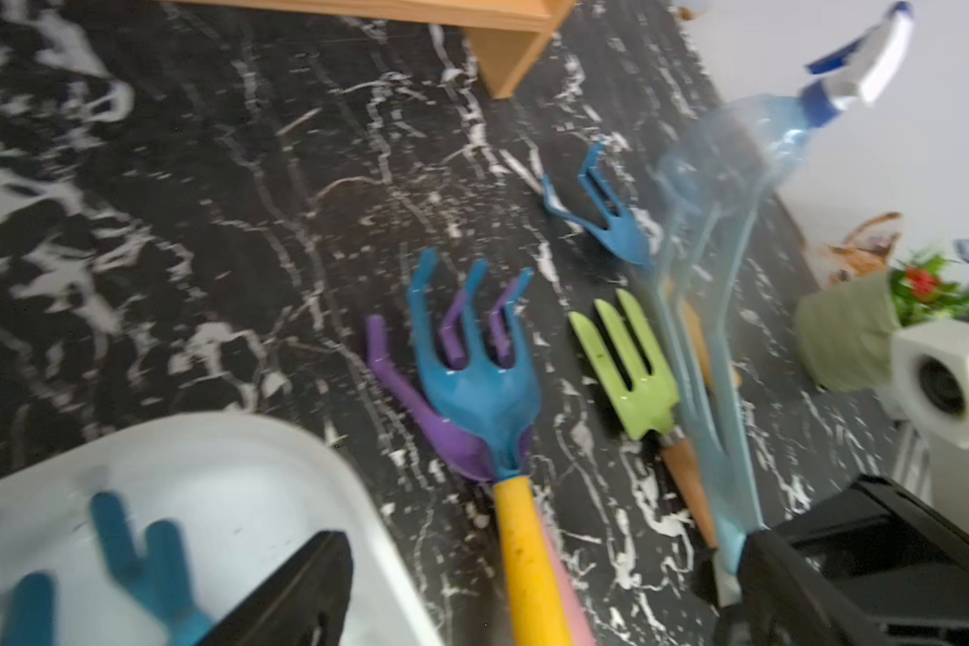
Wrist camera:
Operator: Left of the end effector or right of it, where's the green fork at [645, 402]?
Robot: It's right for the green fork at [645, 402].
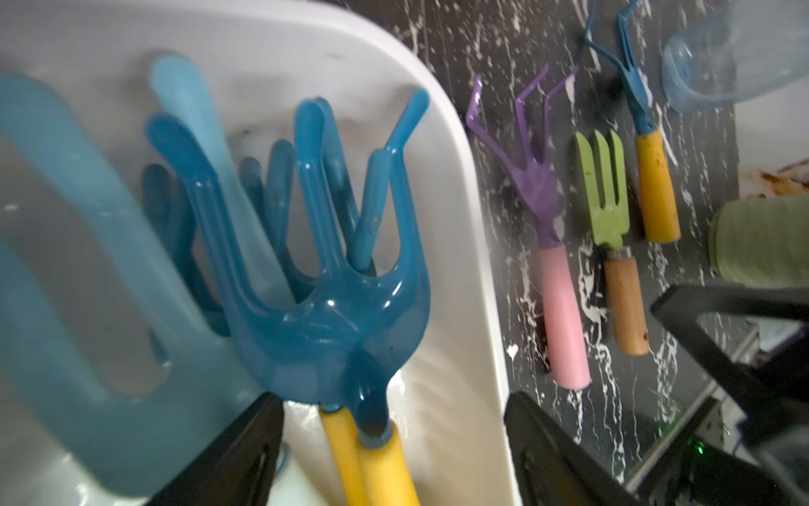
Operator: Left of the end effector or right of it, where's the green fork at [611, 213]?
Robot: It's right for the green fork at [611, 213].
